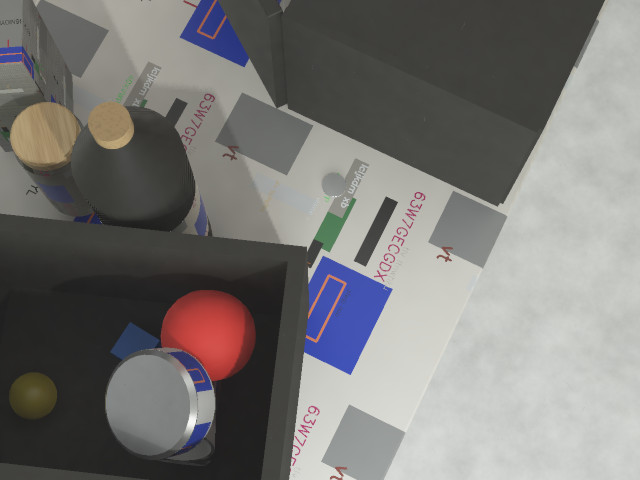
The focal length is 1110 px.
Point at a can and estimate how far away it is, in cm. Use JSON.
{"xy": [159, 403], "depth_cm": 84.5}
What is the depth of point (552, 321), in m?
1.68
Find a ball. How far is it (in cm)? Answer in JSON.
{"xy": [33, 395], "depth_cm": 99.4}
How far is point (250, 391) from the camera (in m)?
1.04
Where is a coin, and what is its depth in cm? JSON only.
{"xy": [334, 185], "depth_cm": 109.2}
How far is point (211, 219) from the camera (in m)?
1.08
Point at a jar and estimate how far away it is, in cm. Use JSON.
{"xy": [50, 154], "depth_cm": 94.4}
